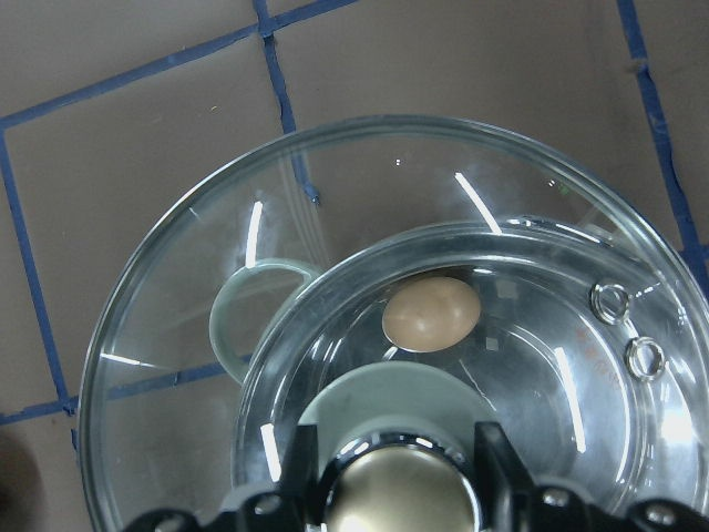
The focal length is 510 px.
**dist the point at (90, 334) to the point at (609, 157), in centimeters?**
41.1 cm

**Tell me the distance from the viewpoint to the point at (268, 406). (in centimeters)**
25.1 cm

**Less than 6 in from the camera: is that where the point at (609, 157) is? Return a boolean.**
false

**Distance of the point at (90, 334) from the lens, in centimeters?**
41.3 cm

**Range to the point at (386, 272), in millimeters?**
251 mm

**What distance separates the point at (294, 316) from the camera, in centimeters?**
25.0 cm

